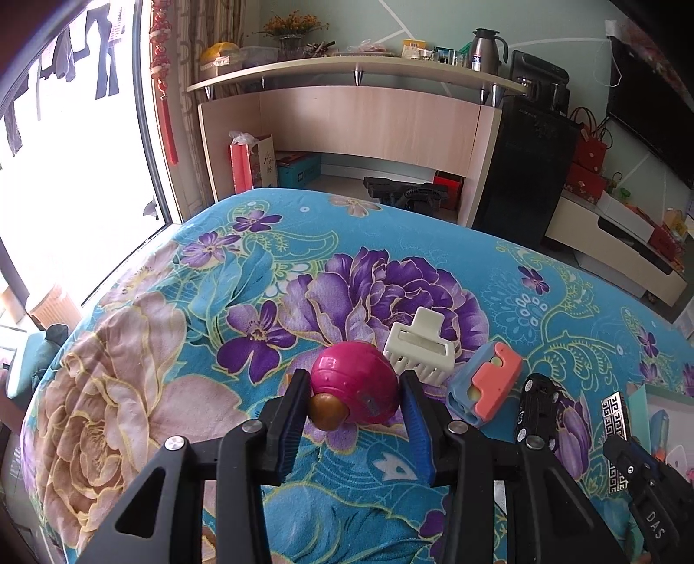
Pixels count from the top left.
Input: Find the distance between the surface at (255, 437) and the camera. I need it in m.
Output: 0.069 m.
Input: From the camera's point of view, how much farther is the surface at (323, 345) than the surface at (400, 500)? I need it in m.
Output: 0.079 m.
Input: Determine the distance from the surface at (262, 391) to the surface at (400, 500). I need it in m.
Output: 0.121 m.
Input: For the log: distance between the surface at (481, 277) and the surface at (357, 190)? I need it in m.
Output: 1.283 m.
